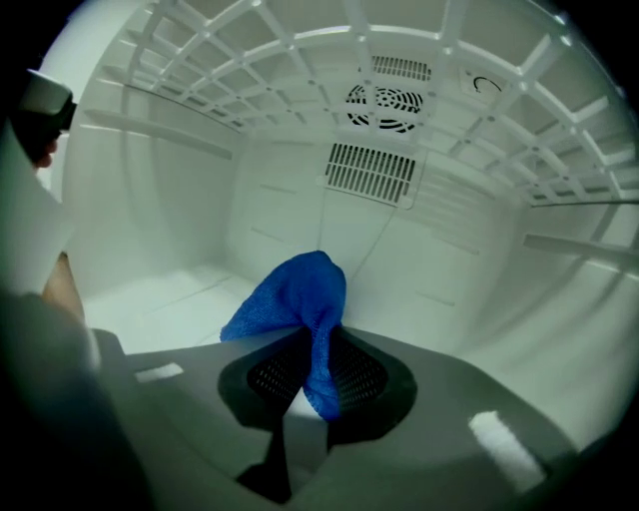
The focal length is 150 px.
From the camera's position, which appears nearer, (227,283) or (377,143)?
(377,143)

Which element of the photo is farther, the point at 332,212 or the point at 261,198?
the point at 261,198

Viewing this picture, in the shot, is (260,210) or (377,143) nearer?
(377,143)

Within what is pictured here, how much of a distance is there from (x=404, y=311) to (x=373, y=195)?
129 mm

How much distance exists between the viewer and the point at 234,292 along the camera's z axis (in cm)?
17.0

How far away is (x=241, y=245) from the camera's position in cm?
20.4

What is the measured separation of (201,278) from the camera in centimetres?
16.4

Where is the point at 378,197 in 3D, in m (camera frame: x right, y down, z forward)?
(0.056, -0.055, 0.141)

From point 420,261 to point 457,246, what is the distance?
0.042 m

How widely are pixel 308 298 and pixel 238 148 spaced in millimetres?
217

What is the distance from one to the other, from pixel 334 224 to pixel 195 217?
176mm

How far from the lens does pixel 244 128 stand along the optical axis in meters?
0.151

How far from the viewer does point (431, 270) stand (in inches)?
5.24

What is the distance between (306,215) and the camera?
168 mm

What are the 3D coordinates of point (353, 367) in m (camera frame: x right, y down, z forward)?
(0.019, 0.069, 0.076)

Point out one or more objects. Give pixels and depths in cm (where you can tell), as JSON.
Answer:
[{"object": "fridge floor", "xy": [151, 299]}, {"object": "blue cloth", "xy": [299, 295], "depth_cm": 10.1}]

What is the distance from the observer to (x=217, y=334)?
11.0 centimetres

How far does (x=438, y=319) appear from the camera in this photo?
134mm
